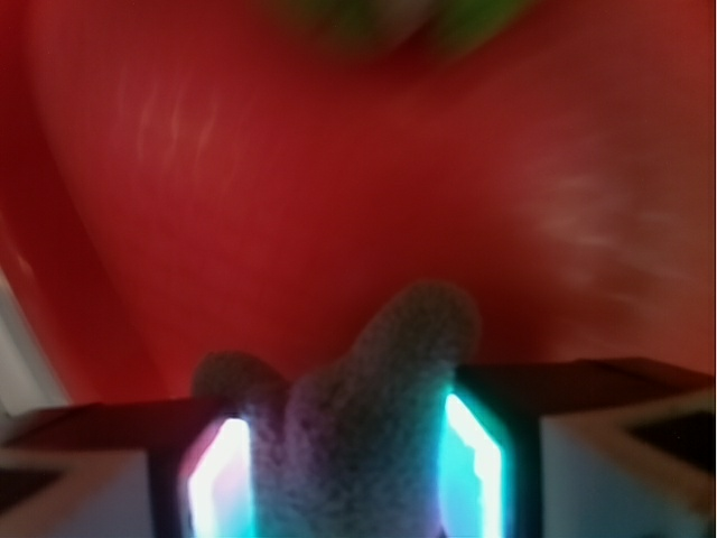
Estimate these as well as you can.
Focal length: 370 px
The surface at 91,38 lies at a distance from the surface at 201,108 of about 37 mm.
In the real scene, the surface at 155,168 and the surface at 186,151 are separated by 10 mm, point to point.
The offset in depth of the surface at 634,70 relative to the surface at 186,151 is -23 mm.
